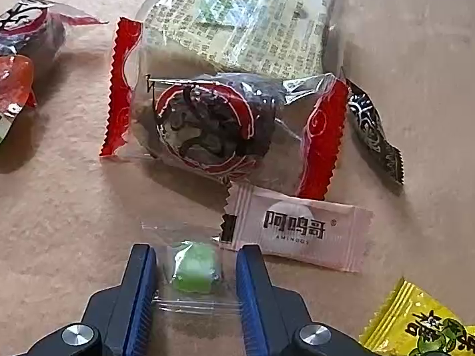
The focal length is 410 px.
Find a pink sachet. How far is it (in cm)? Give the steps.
Location: (298, 229)
Edges: (289, 259), (301, 198)
Size in the image = √((301 - 289)² + (259 - 198)²) = 62 px
Actual size ≈ 2.0 cm
Depth = focal length × actual size / size in the image = 410 × 2.0 / 62 = 13.2 cm
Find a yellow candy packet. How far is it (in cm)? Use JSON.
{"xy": [431, 333], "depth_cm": 10.3}
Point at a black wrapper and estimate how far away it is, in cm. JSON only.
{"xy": [375, 136], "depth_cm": 15.3}
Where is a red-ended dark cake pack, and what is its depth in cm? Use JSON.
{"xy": [218, 126], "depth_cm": 12.4}
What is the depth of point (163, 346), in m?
0.107
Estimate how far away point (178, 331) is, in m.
0.111
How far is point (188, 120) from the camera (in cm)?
12.8
